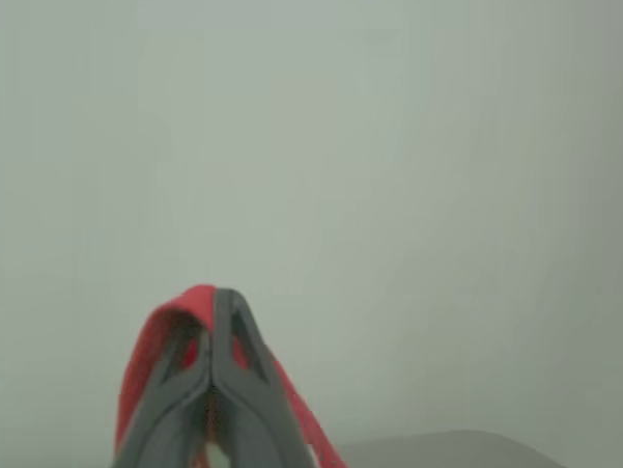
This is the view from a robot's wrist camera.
Q1. Tell me how far into the scene the point at (143, 33) sits, measured from the camera.
(A) 57 cm (B) 27 cm
A1. A

Q2. hey which is further back, the point at (24, 131) or the point at (389, 240)
(A) the point at (24, 131) (B) the point at (389, 240)
A2. B

Q3. quick check: the point at (318, 358) or the point at (461, 349) closer to cam?
(A) the point at (318, 358) (B) the point at (461, 349)
A3. A

Q4. Need depth of the point at (295, 160) from the camera.
(A) 139 cm (B) 69 cm
A4. B

Q5. Estimate, in the real 3D scene, the distance from the point at (143, 33) to the point at (24, 131).
(A) 18 cm (B) 8 cm
A5. A

Q6. distance camera the point at (330, 281)
(A) 322 cm (B) 75 cm (C) 155 cm (D) 36 cm
A6. B

